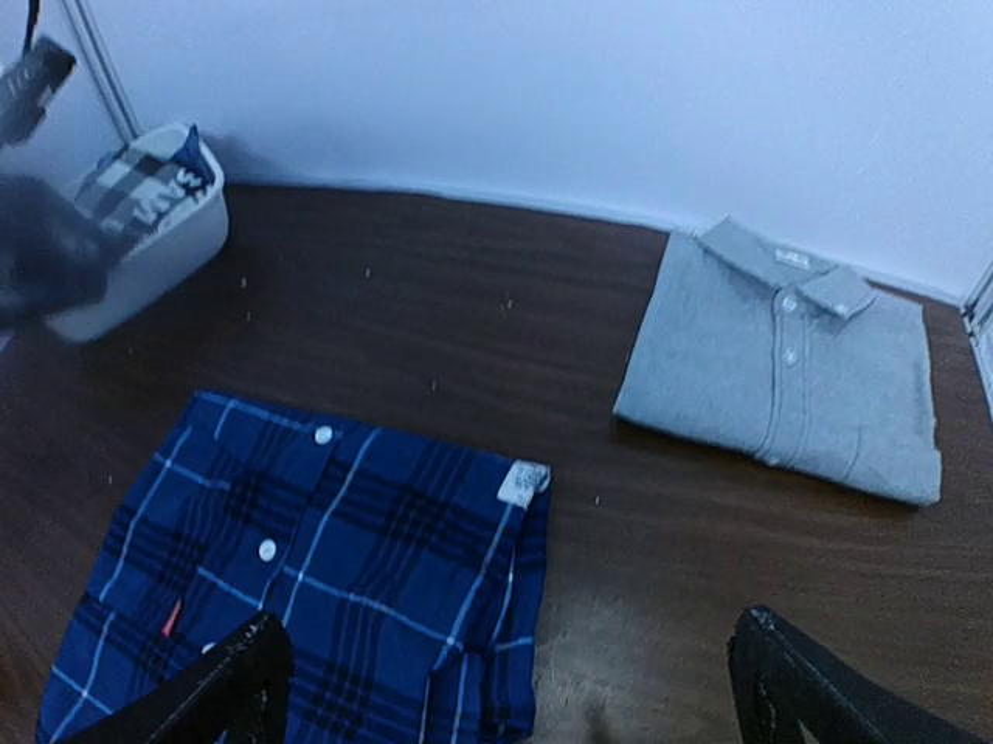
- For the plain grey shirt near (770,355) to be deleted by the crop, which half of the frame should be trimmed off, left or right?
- Right
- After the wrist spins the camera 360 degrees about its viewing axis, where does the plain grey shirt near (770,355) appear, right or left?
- Right
